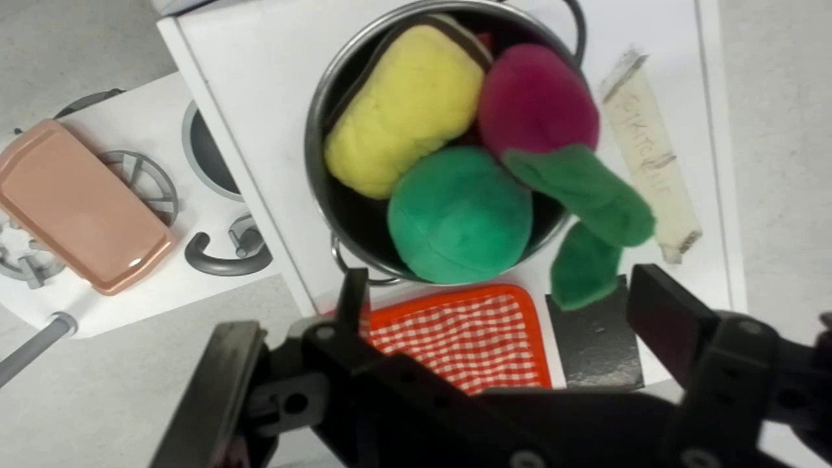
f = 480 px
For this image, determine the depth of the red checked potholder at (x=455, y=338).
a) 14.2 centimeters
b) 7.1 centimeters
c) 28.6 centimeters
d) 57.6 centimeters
c
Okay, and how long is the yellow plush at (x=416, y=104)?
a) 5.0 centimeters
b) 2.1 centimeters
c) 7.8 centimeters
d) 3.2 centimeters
c
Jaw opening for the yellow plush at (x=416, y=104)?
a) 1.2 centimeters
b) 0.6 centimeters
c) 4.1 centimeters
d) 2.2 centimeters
c
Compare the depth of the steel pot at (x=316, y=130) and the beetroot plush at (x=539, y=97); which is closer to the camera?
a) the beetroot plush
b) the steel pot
a
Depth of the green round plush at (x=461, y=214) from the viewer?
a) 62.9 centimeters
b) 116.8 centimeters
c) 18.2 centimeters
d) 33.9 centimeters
c
